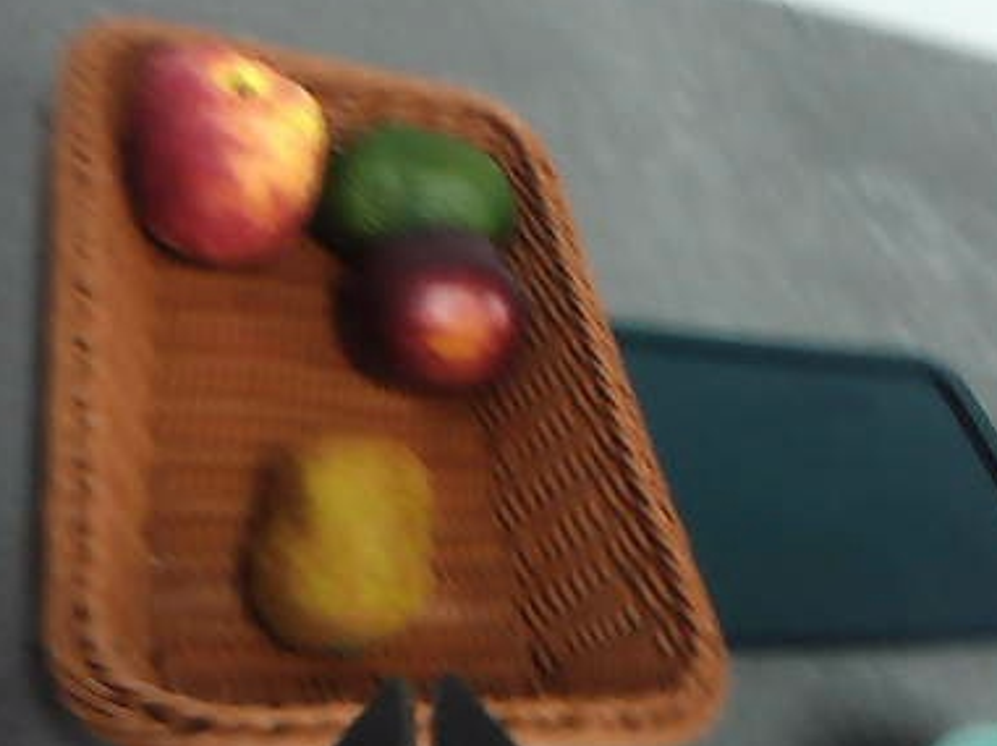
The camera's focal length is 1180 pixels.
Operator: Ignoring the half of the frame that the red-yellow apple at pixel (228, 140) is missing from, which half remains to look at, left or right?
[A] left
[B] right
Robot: [A] left
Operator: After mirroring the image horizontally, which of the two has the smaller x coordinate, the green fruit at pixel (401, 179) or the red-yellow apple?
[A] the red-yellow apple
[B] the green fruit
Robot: [B] the green fruit
